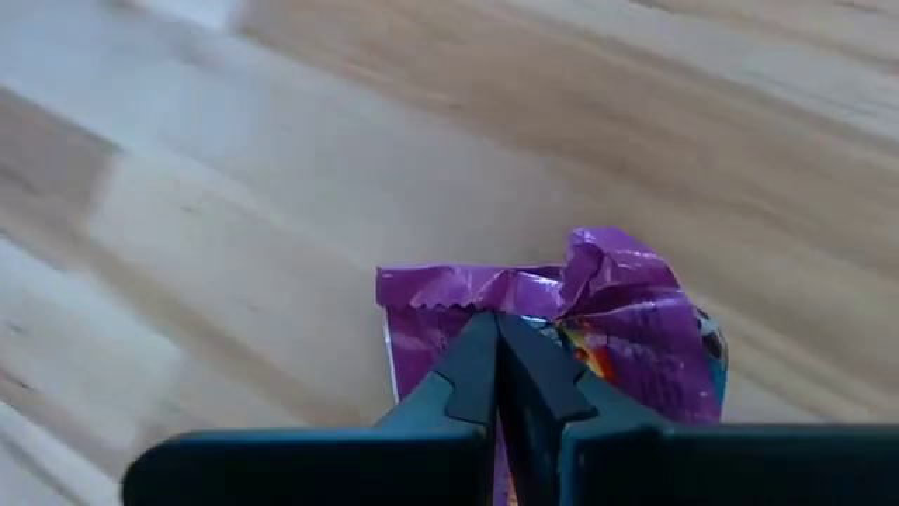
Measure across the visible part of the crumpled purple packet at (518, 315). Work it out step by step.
Actual size: about 7.5 cm
Opposite edges: (382, 307), (718, 329)
Size in pixels = sqrt((718 - 382)^2 + (329 - 307)^2) = 337 px
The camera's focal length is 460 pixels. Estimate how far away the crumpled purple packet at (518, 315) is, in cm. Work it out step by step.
Depth = focal length * actual size / size in pixels = 460 * 7.5 / 337 = 10.2 cm
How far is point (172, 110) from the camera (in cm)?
13.4
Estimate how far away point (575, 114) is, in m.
0.11
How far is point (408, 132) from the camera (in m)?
0.12
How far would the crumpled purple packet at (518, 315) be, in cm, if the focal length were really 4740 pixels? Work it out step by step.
Depth = focal length * actual size / size in pixels = 4740 * 7.5 / 337 = 105.5 cm
